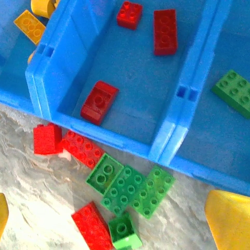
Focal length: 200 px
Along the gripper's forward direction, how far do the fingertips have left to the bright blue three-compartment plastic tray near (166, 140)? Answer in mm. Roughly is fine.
The approach-axis offset between the TCP and the bright blue three-compartment plastic tray near (166, 140) is 105mm.

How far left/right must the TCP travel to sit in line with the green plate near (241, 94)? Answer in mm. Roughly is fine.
The lateral offset of the green plate near (241, 94) from the gripper fingertips is 181mm right.

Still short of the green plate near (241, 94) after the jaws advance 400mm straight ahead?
no

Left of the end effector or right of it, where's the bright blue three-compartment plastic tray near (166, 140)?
Relative to my fingers, the bright blue three-compartment plastic tray near (166, 140) is on my right.

